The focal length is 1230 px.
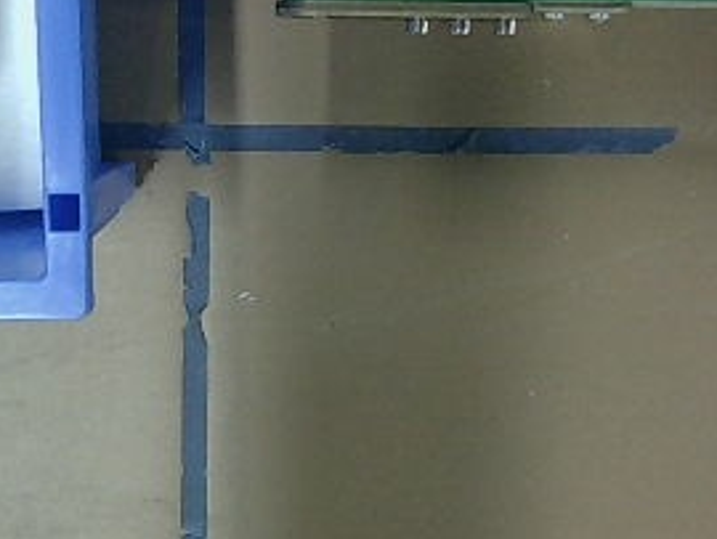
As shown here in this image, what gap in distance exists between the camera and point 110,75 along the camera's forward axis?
1.519 feet

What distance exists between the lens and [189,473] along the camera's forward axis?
0.488 metres

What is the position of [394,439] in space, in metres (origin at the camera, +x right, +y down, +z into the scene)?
(0.014, 0.068, 0.492)

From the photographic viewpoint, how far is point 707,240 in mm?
490

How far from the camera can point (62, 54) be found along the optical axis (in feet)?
1.072

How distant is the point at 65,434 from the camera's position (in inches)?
19.00

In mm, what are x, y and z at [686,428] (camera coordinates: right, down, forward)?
(130, 63, 500)

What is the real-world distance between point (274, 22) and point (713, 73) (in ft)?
0.555

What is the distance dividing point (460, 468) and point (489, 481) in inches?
0.51

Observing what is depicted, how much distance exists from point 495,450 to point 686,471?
77mm

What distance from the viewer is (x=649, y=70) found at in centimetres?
47.8

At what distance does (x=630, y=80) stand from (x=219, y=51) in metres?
0.158

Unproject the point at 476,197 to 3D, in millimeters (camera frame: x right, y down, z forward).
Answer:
(46, -28, 481)

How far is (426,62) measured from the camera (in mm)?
471

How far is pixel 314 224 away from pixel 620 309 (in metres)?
0.125

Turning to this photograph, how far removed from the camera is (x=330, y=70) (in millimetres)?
469

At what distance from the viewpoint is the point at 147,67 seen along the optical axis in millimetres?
464

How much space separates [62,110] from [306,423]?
200 millimetres
